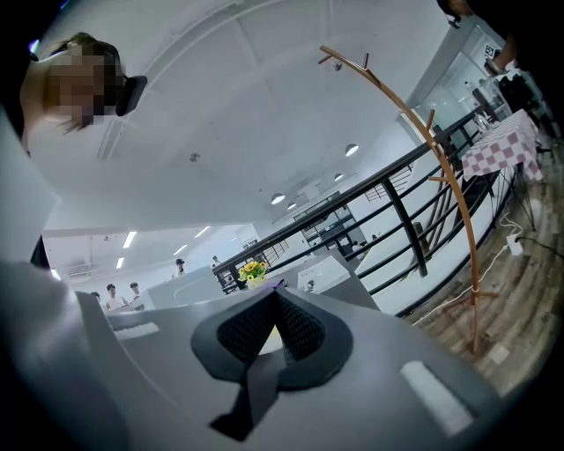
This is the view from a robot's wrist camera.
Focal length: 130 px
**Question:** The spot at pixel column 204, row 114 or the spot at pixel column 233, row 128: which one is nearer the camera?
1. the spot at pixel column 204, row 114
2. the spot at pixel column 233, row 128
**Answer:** 1

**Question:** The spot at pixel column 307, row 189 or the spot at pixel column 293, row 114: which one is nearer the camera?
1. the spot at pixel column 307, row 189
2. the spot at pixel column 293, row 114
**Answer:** 2

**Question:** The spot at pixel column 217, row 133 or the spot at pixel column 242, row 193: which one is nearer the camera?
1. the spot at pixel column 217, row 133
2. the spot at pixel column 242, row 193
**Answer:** 1

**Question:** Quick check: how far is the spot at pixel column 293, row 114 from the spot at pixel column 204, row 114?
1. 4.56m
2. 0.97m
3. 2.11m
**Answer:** 3

